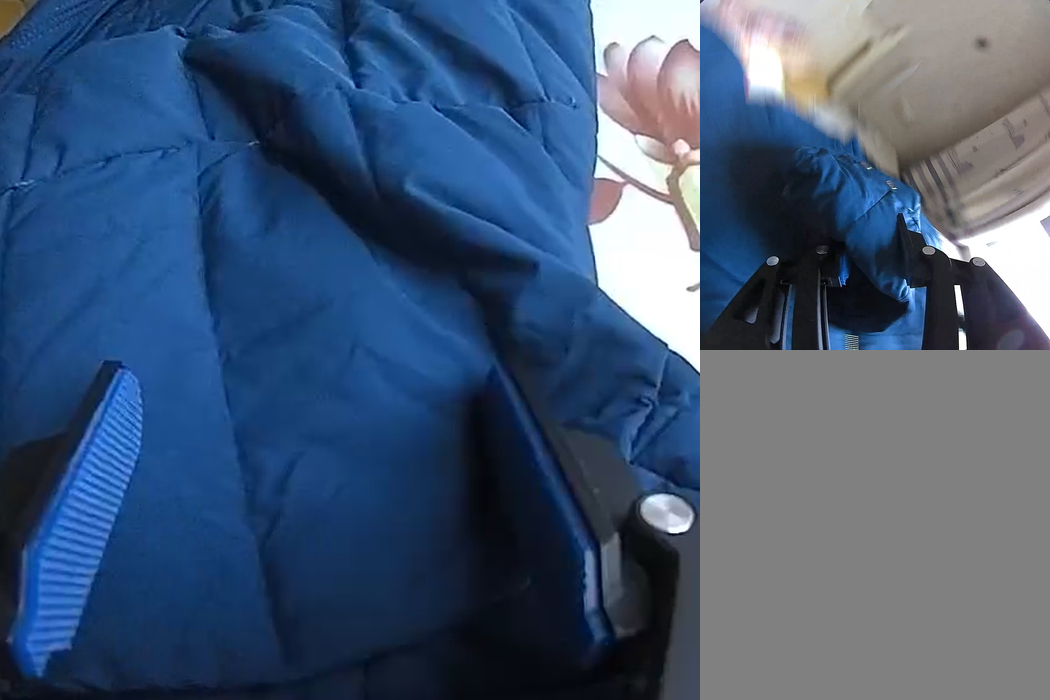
How much more depth does the spot at column 338, row 49 have than the spot at column 307, row 206, in cm? Answer: About 3.6cm.
If I'm looking through this camera, how far away is the blue quilted jacket located at column 222, row 248, in cm? Answer: About 16.9cm.
If you measured straight from the blue quilted jacket located at column 222, row 248 to the spot at column 338, row 49 with a ruler, what would you get, in cm? Answer: About 8.0cm.
Work out how far the spot at column 135, row 283 is from the camera's viewpoint. [cm] Answer: About 16.8cm.
